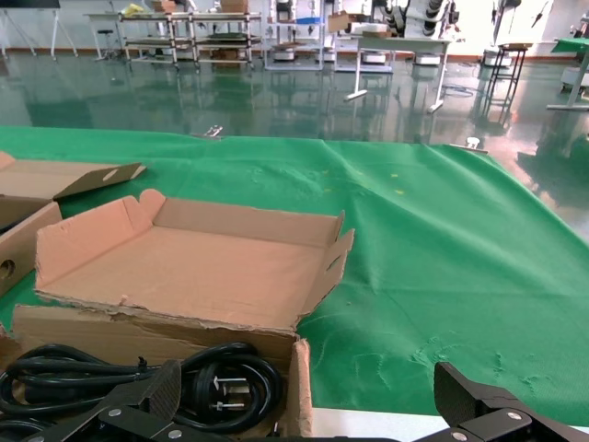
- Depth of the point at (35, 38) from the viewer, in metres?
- 5.211 metres
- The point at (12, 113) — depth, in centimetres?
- 316.7 centimetres
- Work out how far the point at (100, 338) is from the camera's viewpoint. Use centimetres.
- 28.2 centimetres
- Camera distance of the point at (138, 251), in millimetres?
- 383 millimetres
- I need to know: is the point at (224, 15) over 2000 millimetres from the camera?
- yes
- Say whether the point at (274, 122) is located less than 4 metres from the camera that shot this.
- yes
